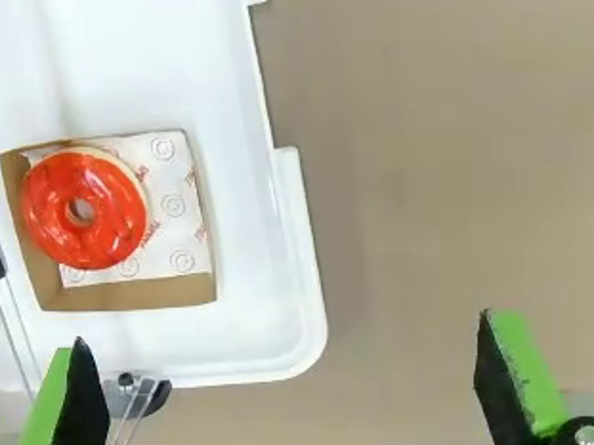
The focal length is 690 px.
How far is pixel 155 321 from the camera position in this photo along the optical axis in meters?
0.531

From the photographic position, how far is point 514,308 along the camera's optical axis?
0.530 metres

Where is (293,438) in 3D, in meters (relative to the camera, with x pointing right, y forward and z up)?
(-0.001, 0.586, -0.188)

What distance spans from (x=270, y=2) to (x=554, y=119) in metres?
0.219

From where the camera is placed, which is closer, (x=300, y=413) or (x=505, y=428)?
(x=505, y=428)

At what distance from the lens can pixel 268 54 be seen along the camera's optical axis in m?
0.462

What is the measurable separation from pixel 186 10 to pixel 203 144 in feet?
0.310

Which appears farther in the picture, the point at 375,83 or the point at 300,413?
the point at 300,413

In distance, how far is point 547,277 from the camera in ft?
1.707

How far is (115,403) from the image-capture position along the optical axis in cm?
52.7

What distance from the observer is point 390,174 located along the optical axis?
492mm

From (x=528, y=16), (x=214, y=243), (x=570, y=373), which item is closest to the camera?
(x=528, y=16)

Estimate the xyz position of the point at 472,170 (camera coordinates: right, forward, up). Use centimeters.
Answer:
(12.7, 49.0, 3.5)

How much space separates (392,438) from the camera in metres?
0.584

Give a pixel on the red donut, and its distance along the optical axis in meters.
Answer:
[83,212], 0.478 meters

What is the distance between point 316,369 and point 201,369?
0.304 feet

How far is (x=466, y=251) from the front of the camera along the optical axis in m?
0.513

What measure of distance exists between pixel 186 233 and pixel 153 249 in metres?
0.029
